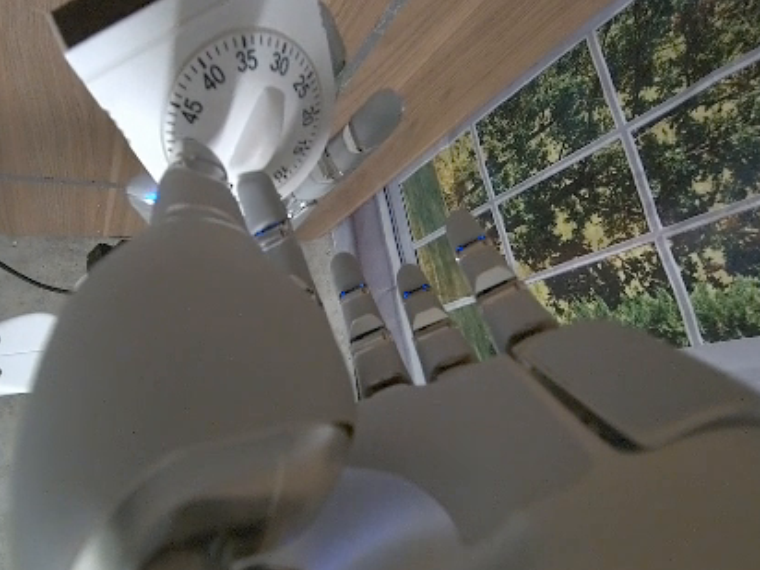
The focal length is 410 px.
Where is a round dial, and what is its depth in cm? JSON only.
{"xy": [248, 98], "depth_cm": 14.6}
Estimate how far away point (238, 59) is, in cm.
13.8
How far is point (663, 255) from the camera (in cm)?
49.9
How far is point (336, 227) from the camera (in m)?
1.05
